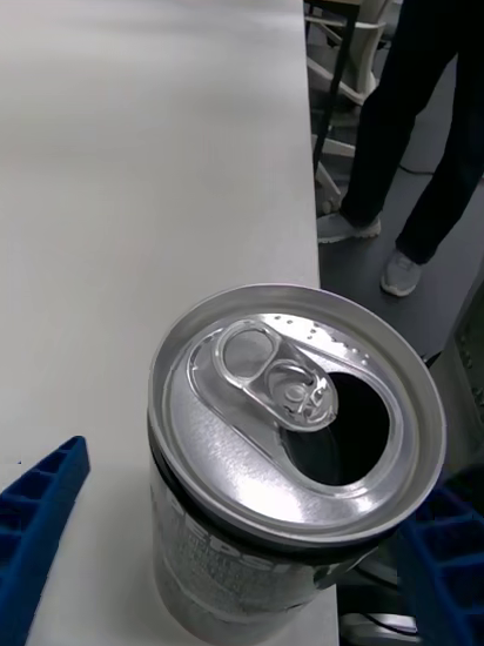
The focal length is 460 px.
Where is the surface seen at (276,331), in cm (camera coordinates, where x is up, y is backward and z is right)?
(-0.2, -9.2, 0.7)

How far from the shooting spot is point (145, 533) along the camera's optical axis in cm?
15.8

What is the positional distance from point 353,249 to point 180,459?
1.651 m

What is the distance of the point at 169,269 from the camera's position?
0.813ft

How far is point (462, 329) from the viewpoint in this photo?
14.99 inches

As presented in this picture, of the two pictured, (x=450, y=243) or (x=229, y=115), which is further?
(x=450, y=243)

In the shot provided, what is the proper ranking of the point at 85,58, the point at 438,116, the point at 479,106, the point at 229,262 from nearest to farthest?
1. the point at 229,262
2. the point at 85,58
3. the point at 479,106
4. the point at 438,116

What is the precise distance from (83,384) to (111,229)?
10.8cm

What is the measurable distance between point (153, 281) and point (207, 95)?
0.244 meters

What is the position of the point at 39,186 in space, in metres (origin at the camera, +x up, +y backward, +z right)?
(0.087, -0.287, -0.129)

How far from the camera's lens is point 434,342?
4.546 ft

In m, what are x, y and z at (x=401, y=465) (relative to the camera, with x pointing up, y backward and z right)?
(-0.024, -0.077, 0.026)

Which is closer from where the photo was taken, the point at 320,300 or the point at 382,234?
the point at 320,300

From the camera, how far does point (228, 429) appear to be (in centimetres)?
7.8

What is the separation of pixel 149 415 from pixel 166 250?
0.192 meters

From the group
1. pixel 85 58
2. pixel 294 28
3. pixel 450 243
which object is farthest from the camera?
pixel 450 243

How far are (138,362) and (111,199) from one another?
12.9cm

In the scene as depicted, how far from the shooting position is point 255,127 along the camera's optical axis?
1.222 feet

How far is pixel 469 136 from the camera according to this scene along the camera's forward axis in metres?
1.149

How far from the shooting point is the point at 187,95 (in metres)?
0.400

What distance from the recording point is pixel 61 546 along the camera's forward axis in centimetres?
15.2

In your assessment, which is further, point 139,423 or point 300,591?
point 139,423

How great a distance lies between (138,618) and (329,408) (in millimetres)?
108
